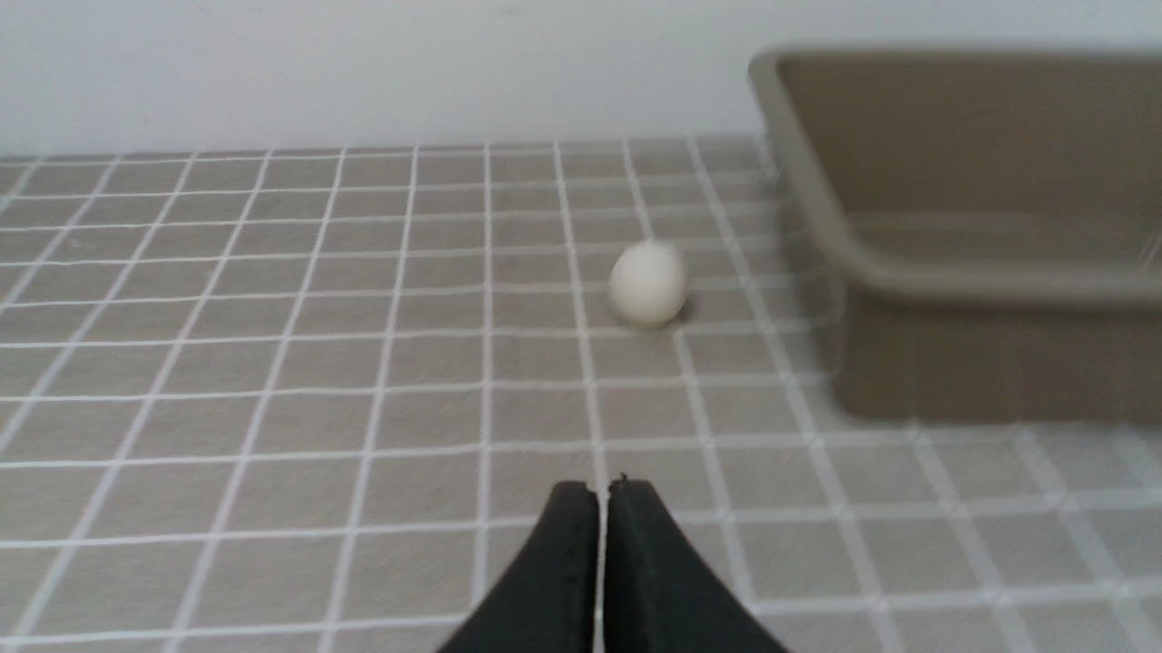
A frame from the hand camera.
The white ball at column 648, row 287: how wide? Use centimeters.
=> 3.8 centimetres.
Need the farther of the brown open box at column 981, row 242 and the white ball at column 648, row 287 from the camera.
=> The brown open box.
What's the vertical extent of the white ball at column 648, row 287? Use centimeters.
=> 3.7 centimetres.
